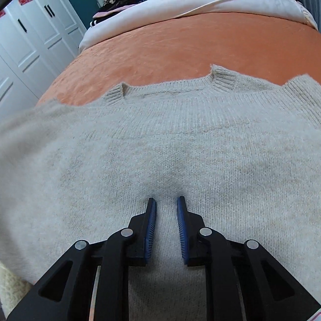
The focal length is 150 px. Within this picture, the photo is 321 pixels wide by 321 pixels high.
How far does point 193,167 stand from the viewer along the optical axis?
115 millimetres

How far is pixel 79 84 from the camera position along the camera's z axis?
341 mm

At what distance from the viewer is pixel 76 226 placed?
11.3 centimetres

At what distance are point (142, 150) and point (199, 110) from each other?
7.1 cm

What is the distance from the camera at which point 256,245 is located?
57 mm

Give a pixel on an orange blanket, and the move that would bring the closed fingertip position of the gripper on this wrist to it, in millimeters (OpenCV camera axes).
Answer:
(192, 42), offset (60, -314, 142)

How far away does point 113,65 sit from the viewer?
0.32 m

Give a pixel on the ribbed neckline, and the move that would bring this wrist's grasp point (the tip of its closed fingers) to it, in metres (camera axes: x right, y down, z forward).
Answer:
(221, 79), offset (0.069, -0.146, 0.038)

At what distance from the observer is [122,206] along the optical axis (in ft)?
0.37

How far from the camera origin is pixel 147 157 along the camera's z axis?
0.13 metres

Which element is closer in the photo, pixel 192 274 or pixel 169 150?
pixel 192 274

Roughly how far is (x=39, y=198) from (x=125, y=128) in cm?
13.7

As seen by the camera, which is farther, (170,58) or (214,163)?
(170,58)

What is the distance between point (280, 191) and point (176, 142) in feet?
0.31

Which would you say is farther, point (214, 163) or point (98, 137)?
point (98, 137)

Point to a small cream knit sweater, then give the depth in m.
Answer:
(192,153), 0.121 m

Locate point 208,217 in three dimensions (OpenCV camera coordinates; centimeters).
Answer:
(3.2, 3.8, 9.4)

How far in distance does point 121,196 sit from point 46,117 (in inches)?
8.25

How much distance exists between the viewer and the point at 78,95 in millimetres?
299

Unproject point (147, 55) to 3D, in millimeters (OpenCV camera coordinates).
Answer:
(-32, -233, 285)
